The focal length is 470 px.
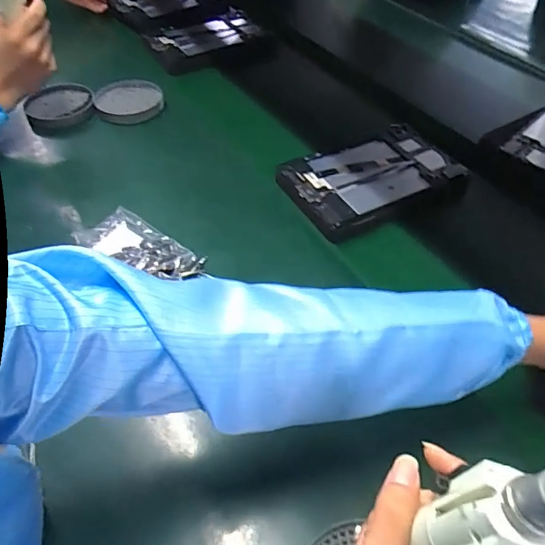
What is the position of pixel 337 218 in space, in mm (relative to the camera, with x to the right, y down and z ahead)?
(83, -70, 600)

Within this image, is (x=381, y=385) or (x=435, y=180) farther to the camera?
(x=435, y=180)

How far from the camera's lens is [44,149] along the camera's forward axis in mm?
771

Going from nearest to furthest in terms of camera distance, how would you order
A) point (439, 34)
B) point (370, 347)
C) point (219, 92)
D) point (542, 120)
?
1. point (370, 347)
2. point (542, 120)
3. point (219, 92)
4. point (439, 34)

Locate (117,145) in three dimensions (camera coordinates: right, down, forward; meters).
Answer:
(-0.251, -0.205, 0.755)

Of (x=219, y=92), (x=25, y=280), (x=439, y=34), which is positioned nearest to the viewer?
(x=25, y=280)

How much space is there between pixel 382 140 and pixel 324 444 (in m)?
0.485

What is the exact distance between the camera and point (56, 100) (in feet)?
2.704

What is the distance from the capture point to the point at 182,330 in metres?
0.267

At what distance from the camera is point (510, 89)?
3.079ft

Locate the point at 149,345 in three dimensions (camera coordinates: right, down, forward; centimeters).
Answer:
(-6.9, 4.1, 26.3)

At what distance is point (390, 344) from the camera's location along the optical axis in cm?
30.7

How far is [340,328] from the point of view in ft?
0.983

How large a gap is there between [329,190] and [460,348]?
0.366m

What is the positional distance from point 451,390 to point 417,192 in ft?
1.201

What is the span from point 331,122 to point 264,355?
0.718 m

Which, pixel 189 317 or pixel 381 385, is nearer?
pixel 189 317

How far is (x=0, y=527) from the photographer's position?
0.276m

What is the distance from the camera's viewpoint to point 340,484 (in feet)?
1.365

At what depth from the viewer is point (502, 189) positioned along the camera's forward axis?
2.395 feet

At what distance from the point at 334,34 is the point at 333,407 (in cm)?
122.6

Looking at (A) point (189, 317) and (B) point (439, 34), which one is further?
(B) point (439, 34)
